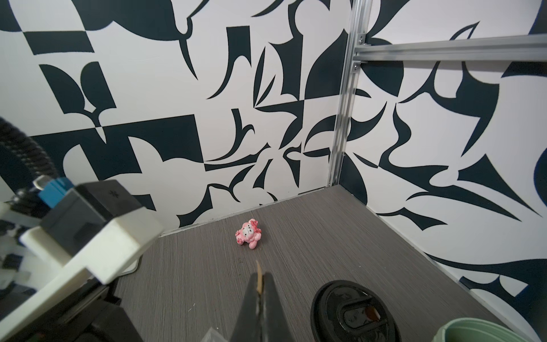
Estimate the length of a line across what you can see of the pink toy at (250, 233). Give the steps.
True span ≈ 5.5 cm
Edge pixels: (241, 228), (259, 239)
Span in the image = √((259 - 241)² + (239 - 228)²) = 21 px
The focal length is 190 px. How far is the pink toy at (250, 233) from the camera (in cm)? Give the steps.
Distance from the camera = focal length × true span / span in the image = 190 × 5.5 / 21 = 49.8 cm
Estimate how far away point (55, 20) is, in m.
0.348
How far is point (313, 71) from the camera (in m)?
0.556
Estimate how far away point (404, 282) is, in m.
0.408
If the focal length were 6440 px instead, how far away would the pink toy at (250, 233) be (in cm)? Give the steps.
Distance from the camera = focal length × true span / span in the image = 6440 × 5.5 / 21 = 1686.7 cm
